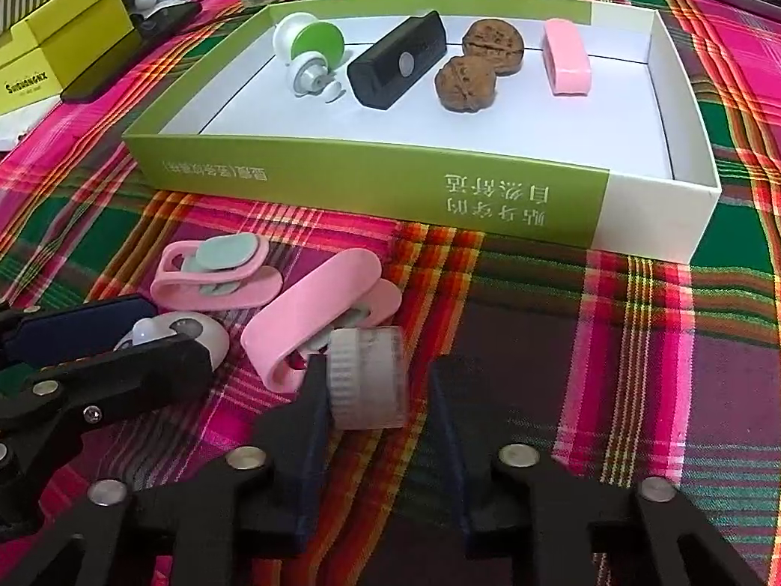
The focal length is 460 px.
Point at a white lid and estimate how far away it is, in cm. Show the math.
Position in the image: (368, 381)
Edge pixels: (364, 329), (369, 429)
Size in the image = √((369 - 364)² + (429 - 329)²) = 100 px
Real size ≈ 2.5 cm
Distance from the camera = focal length × real size / size in the image = 460 × 2.5 / 100 = 11.5 cm
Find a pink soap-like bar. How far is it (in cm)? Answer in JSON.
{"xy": [567, 67], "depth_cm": 18.6}
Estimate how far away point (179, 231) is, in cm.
19.1
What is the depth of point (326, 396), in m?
0.100
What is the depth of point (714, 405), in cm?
10.2
